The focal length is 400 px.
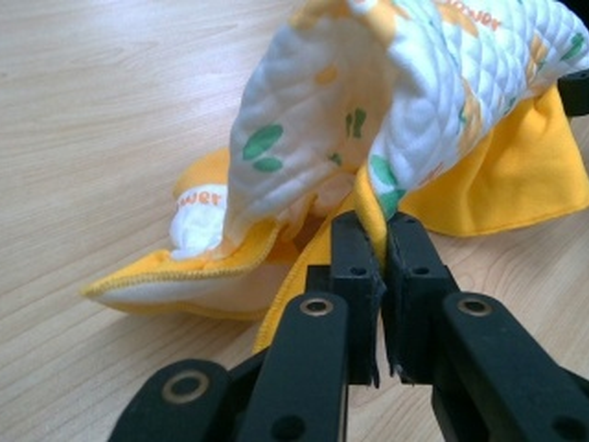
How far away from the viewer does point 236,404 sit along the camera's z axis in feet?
0.203

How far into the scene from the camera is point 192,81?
290mm

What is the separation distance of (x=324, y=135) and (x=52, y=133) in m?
0.203

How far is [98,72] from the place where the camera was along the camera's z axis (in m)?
0.281

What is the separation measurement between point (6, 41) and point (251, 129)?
27.8 centimetres

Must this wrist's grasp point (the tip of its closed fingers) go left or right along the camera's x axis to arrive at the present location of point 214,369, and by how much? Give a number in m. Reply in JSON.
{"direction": "left", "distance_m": 0.032}

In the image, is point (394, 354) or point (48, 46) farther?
point (48, 46)

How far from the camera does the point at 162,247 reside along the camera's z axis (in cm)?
20.5

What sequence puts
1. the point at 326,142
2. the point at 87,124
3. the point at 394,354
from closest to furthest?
the point at 394,354
the point at 326,142
the point at 87,124

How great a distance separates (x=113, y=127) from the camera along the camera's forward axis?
0.824 feet

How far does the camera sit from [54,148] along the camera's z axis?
0.772 feet

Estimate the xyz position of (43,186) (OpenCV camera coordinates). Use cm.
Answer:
(-12.9, -1.8, 21.8)

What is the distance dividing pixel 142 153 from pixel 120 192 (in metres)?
0.031

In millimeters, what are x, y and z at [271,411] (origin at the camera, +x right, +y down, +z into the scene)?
(-3, 24, 51)

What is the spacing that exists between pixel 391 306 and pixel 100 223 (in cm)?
17.3

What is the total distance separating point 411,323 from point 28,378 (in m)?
0.157

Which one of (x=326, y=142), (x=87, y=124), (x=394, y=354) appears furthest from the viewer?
(x=87, y=124)

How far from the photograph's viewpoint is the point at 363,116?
0.097 metres

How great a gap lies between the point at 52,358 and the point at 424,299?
0.519 feet

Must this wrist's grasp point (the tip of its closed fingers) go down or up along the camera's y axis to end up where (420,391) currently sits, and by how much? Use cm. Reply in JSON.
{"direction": "down", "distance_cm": 7.0}

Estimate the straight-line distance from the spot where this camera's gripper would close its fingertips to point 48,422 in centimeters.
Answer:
13.5

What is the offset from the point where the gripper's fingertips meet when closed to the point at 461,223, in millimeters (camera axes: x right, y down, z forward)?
(75, -6, 109)

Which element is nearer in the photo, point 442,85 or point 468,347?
point 468,347

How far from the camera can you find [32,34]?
0.973ft

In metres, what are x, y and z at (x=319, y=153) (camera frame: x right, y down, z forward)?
(0.007, -0.018, 0.108)

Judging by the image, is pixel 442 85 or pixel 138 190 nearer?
pixel 442 85

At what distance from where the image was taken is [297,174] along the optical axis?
4.40 inches
